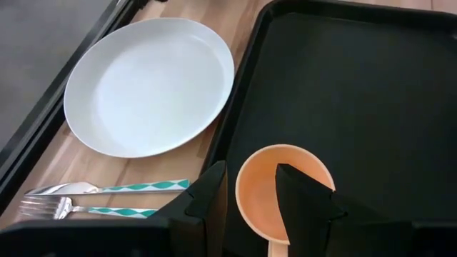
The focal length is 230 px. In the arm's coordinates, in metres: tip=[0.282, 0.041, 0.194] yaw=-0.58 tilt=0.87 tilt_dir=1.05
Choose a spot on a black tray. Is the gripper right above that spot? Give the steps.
Black tray: at (345, 92)
Where the gripper would land: (250, 226)
Gap right in the picture ~ 0.149 m
Gap up in the picture ~ 0.184 m
Picture right, in the arm's axes = (cos(yaw), sin(yaw)) = (cos(-0.58), sin(-0.58)) = (0.836, -0.548)
Picture up, in the arm's axes = (-sin(yaw), cos(yaw)) = (0.548, 0.836)
Move = gap right * picture right + gap up * picture up = 0.149 * (0.836, -0.548) + 0.184 * (0.548, 0.836) = (0.225, 0.072) m
New position = tip + move = (0.282, 0.041) + (0.225, 0.072) = (0.507, 0.113) m
Length of the move = sqrt(0.225**2 + 0.072**2) = 0.236 m
Lined up (within 0.02 m)? 0.236 >= 0.02, so no
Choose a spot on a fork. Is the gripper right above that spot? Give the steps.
Fork: at (48, 207)
Where the gripper would land: (250, 226)
Gap right in the picture ~ -0.266 m
Gap up in the picture ~ 0.024 m
Picture right, in the arm's axes = (cos(yaw), sin(yaw)) = (cos(-0.58), sin(-0.58)) = (0.836, -0.548)
Picture up, in the arm's axes = (-sin(yaw), cos(yaw)) = (0.548, 0.836)
Move = gap right * picture right + gap up * picture up = -0.266 * (0.836, -0.548) + 0.024 * (0.548, 0.836) = (-0.209, 0.166) m
New position = tip + move = (0.282, 0.041) + (-0.209, 0.166) = (0.073, 0.207) m
Length of the move = sqrt((-0.209)**2 + 0.166**2) = 0.267 m
Lined up (within 0.02 m)? 0.267 >= 0.02, so no
